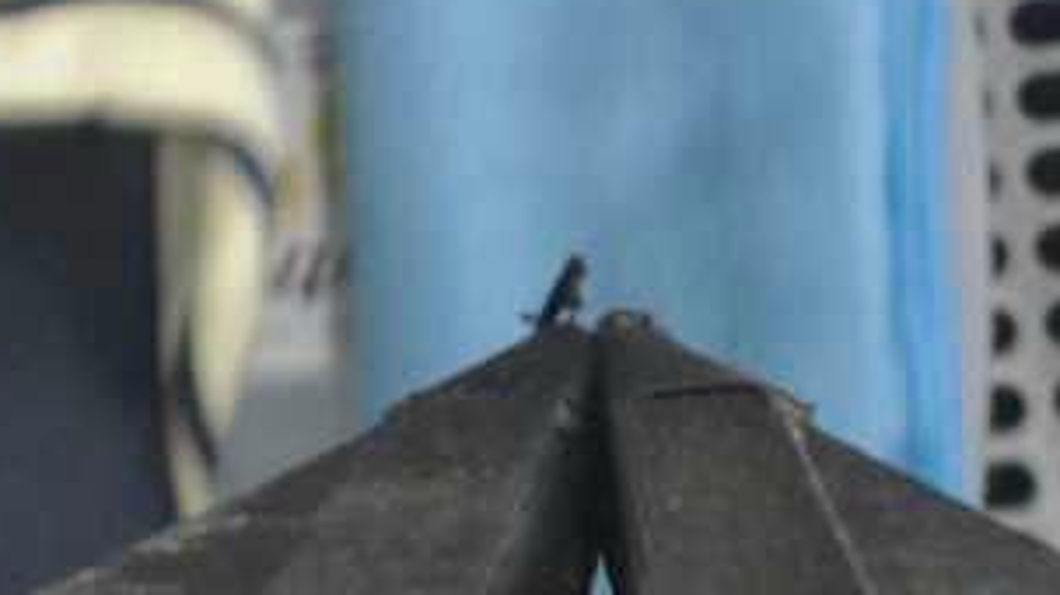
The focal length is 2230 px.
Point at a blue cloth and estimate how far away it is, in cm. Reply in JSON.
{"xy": [631, 43], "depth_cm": 31.4}
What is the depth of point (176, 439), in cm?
32.2
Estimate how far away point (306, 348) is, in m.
0.337
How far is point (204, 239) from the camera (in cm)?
31.2
